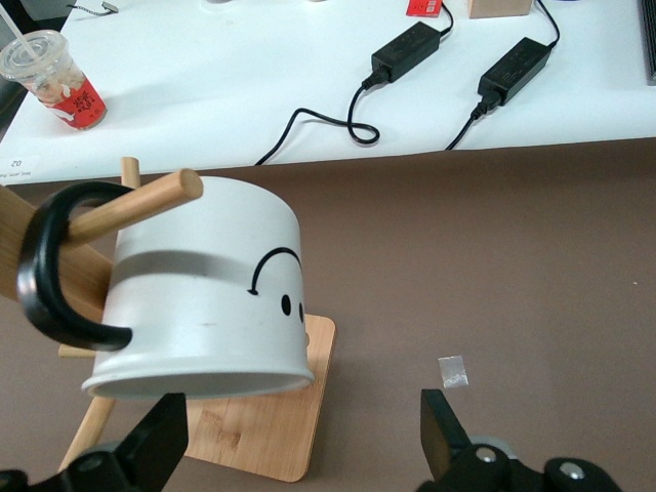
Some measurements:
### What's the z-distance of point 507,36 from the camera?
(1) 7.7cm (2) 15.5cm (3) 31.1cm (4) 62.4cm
(4) 62.4cm

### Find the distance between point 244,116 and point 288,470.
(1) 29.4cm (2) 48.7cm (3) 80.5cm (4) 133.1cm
(2) 48.7cm

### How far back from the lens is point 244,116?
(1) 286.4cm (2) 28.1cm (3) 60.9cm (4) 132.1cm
(3) 60.9cm

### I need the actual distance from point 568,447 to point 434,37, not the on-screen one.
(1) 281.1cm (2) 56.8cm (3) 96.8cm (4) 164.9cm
(2) 56.8cm

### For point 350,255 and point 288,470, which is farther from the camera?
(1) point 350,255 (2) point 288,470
(1) point 350,255

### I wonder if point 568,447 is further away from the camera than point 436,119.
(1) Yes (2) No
(2) No

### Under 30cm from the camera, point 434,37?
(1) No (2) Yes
(1) No

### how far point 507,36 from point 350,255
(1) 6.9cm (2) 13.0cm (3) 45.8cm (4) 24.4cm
(3) 45.8cm

